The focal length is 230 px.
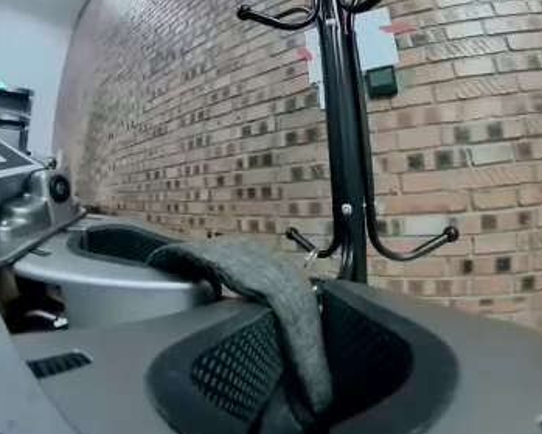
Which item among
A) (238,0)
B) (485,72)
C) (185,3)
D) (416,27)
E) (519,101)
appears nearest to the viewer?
(519,101)

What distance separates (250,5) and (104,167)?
1693 millimetres

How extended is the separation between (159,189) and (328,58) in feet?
4.005

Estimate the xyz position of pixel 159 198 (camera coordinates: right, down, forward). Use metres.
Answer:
(-0.613, -0.087, 1.268)

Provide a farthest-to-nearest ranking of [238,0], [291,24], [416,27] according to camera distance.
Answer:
[238,0]
[416,27]
[291,24]

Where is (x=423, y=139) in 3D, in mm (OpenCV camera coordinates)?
(406, -199, 522)

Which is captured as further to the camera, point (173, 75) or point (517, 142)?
point (173, 75)

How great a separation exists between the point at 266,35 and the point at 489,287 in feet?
3.744

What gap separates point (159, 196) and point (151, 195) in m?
0.091

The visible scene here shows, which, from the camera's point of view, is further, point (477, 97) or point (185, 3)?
point (185, 3)

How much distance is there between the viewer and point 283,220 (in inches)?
32.05

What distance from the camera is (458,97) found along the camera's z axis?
443mm

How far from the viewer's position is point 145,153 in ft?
4.357

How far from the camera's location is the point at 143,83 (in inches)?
52.26

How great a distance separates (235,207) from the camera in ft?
3.073

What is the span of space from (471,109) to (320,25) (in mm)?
494

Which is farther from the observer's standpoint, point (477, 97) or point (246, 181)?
point (246, 181)

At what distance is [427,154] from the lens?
52.2cm

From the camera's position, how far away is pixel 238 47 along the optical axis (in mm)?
841

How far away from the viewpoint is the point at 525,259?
1.338 feet

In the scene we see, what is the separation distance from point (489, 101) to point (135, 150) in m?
1.761

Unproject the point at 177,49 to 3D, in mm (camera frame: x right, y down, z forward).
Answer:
(-561, -900, 1093)

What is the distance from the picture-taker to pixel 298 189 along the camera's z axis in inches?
30.00
